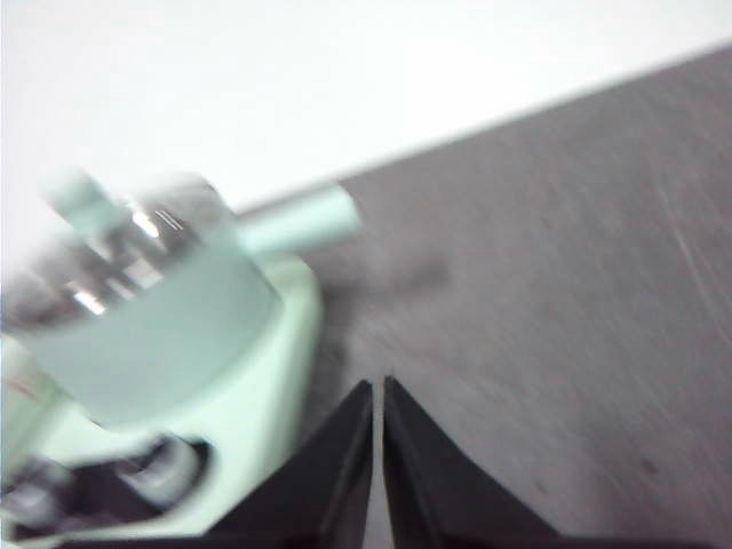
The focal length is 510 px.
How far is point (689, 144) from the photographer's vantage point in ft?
1.555

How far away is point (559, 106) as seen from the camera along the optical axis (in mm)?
659

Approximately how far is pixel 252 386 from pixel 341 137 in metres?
0.477

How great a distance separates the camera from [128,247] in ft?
1.055

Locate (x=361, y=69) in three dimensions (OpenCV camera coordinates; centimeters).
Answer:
(-1.7, -26.2, 66.5)

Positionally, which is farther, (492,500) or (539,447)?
(539,447)

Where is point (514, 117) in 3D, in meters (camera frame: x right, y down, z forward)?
(0.184, -0.206, 0.684)

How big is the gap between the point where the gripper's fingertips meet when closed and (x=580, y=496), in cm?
17.5

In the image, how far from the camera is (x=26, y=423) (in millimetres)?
350

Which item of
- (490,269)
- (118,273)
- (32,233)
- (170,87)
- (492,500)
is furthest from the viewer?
(32,233)

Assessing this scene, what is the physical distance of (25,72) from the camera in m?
0.694

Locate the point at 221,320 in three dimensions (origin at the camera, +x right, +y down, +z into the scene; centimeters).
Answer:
(-9.7, 3.0, 32.5)

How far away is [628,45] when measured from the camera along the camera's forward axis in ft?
2.042

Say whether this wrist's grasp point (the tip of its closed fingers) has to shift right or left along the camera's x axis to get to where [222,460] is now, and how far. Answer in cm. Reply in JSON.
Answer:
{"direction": "left", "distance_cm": 8.2}

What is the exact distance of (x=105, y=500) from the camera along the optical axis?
280 mm

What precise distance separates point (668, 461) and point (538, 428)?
6.3 centimetres

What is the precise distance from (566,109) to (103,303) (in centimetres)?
57.5

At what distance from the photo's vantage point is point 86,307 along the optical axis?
28.5 centimetres

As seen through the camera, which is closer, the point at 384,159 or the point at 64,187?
the point at 64,187

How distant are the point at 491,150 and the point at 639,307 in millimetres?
342

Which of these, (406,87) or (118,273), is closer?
(118,273)

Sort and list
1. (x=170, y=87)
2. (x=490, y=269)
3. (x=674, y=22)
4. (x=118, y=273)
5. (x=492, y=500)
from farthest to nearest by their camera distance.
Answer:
(x=170, y=87) > (x=674, y=22) > (x=490, y=269) > (x=118, y=273) > (x=492, y=500)

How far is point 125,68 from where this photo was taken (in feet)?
2.251

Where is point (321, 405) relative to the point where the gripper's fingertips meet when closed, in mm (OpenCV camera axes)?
(-39, 64, 241)

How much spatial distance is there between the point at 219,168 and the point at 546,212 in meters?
0.493

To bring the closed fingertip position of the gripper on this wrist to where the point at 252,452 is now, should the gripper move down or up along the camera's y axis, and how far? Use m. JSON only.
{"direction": "down", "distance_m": 0.065}

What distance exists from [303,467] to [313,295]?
32.5cm
